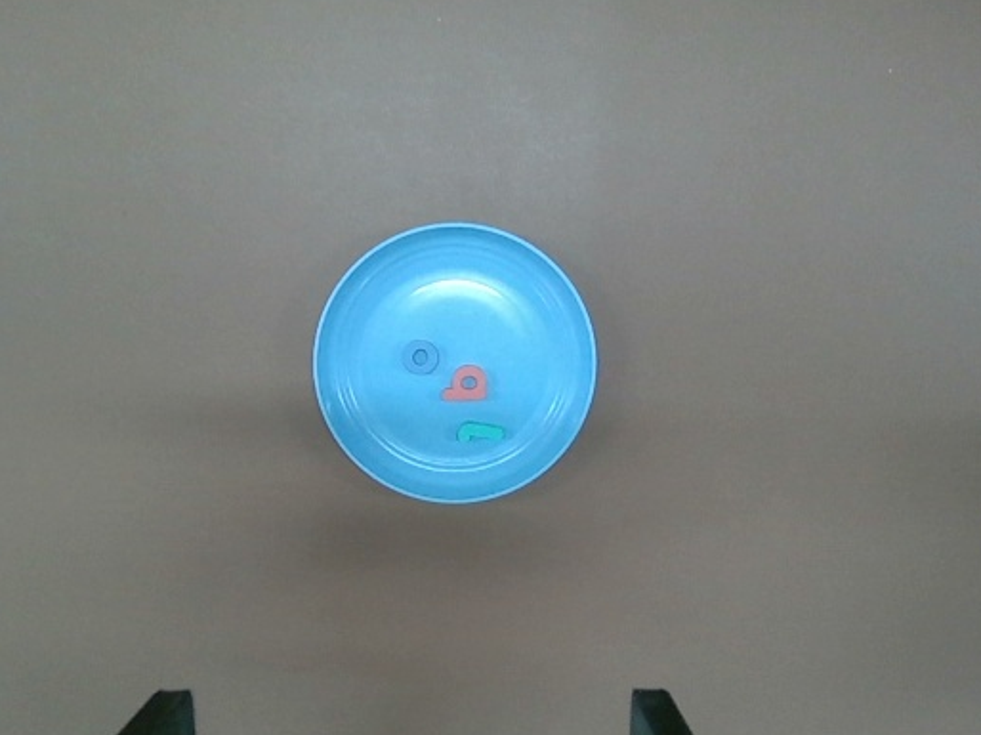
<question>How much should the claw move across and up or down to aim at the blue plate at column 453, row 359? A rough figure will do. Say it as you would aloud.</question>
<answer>right by zero centimetres and up by eight centimetres</answer>
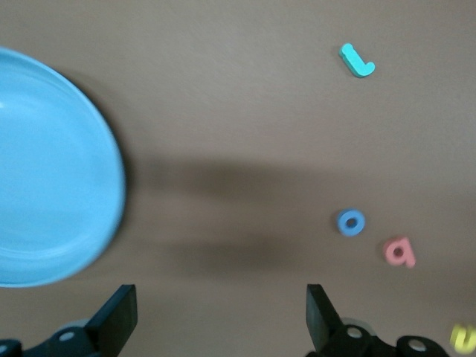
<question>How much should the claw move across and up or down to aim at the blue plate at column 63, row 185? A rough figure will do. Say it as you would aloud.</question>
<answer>left by fifteen centimetres and up by five centimetres</answer>
